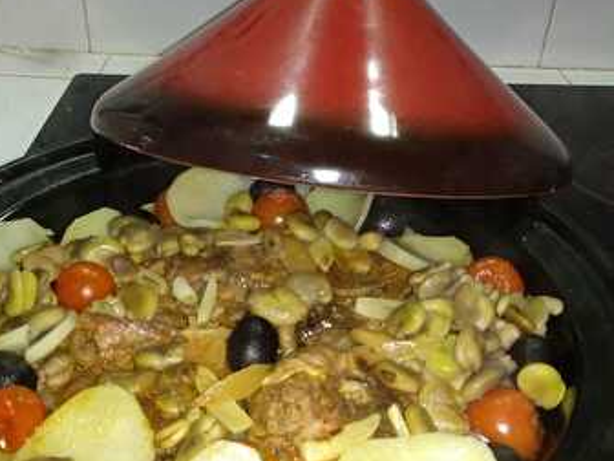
Depth-wise, which is further back, the braised meat piece at 313,397 or point 116,169?
point 116,169
Quick one: depth of the cherry tomato at 508,421, in mm? A rough figure will do.
525 millimetres
Report the point-to-point distance between the braised meat piece at 313,397 and the cherry tomato at 508,421. [mm] A rough figure will do.
81 millimetres
What depth does the camera see point 212,262 at, in mm? A rough figure will do.
601 millimetres
What depth does the camera see point 541,233 at, in mm? A rough figure will do.
597 millimetres
